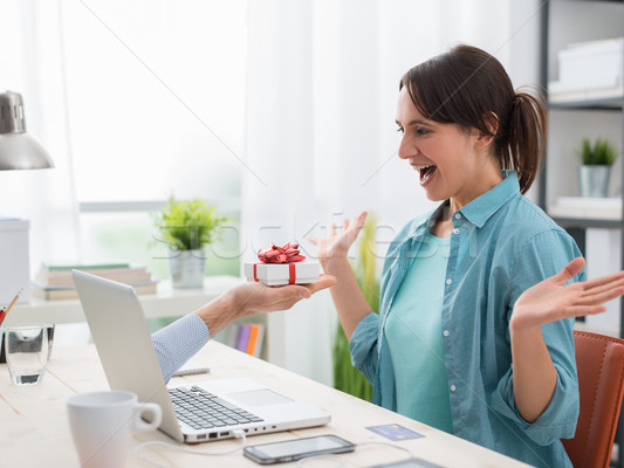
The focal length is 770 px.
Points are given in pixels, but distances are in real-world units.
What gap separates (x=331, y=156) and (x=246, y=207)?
39 centimetres

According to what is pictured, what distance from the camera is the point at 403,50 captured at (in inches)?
113

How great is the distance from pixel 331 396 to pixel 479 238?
432 mm

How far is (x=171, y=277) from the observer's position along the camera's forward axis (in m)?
2.49

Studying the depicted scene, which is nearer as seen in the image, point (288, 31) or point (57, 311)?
point (57, 311)

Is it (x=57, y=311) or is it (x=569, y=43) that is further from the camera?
(x=569, y=43)

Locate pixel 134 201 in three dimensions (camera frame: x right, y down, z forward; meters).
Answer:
(-0.60, -0.11, 2.61)

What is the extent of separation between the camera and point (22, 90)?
2.33 metres

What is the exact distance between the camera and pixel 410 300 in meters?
1.64

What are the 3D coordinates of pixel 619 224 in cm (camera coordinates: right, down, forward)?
(108, -3, 270)

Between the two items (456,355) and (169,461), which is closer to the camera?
(169,461)

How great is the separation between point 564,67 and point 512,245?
174cm

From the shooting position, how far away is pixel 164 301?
2.32m

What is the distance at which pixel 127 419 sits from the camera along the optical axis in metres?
0.92

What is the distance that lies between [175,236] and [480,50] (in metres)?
1.24

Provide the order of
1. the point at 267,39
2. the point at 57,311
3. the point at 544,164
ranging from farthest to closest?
the point at 544,164, the point at 267,39, the point at 57,311

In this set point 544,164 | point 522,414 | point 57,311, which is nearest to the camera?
point 522,414

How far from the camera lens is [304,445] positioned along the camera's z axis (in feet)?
3.54

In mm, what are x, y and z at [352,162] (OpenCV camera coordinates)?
(150, -263, 2814)

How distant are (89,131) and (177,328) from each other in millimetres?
1394

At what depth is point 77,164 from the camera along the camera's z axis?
2.50 meters

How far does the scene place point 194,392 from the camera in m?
1.35

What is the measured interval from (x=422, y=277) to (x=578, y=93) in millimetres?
1520
